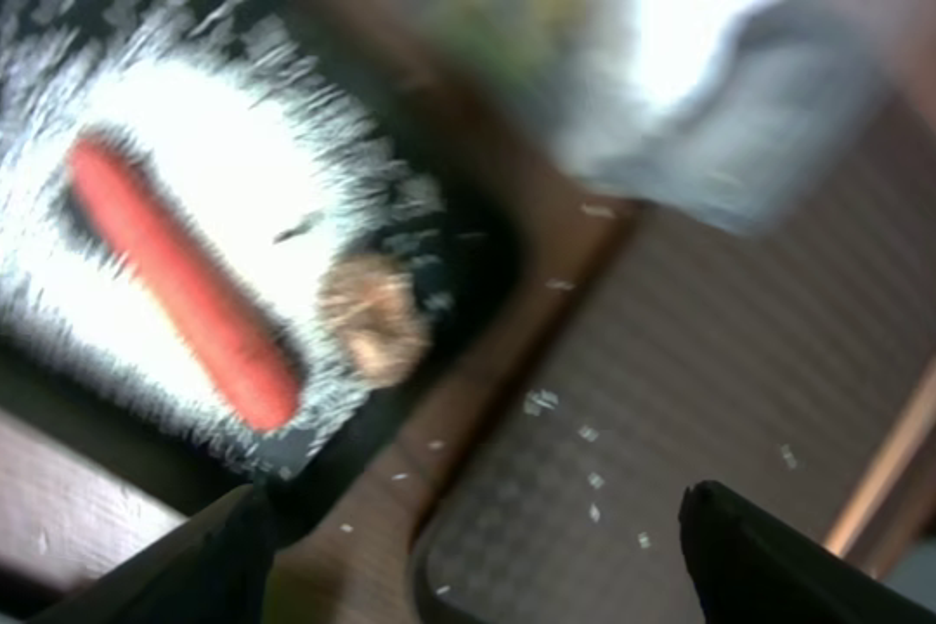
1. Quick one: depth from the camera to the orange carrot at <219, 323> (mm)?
About 234 mm.
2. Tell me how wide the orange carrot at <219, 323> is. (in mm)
It measures about 27 mm.
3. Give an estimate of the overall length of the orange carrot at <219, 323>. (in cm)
I make the orange carrot at <219, 323> about 13.9 cm.
